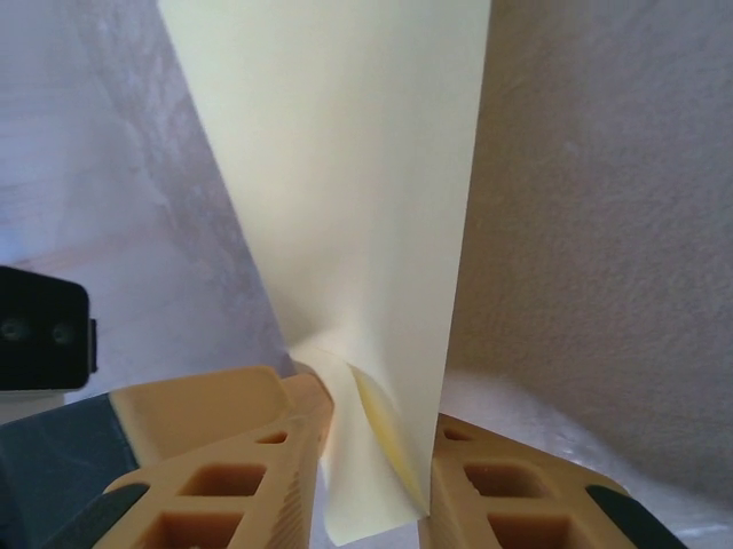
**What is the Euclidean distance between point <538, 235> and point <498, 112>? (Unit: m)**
Best guess: 0.022 m.

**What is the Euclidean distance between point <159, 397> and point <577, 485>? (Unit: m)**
Best guess: 0.089 m.

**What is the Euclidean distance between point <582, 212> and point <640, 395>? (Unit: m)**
Best guess: 0.033 m.

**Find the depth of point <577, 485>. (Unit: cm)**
Close to 6.4 cm.

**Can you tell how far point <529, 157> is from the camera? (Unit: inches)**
Roughly 3.0 in from the viewpoint.

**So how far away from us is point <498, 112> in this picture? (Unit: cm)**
Around 7.6 cm.

